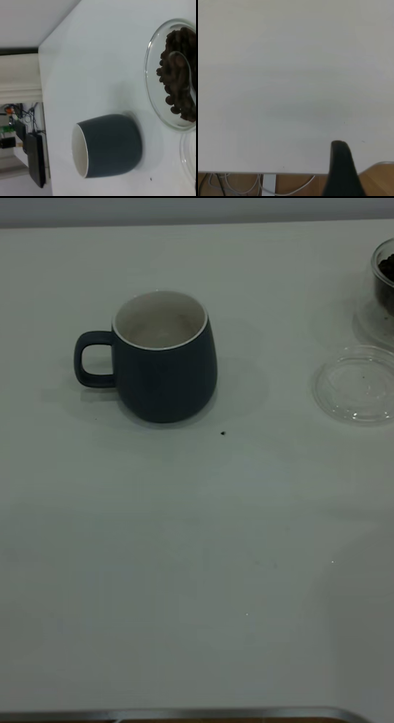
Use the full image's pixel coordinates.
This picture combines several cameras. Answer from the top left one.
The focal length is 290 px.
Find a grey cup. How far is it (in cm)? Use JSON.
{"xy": [108, 145], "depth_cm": 39.8}
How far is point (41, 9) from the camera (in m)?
0.645
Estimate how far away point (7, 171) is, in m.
2.949
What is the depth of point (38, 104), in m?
1.434
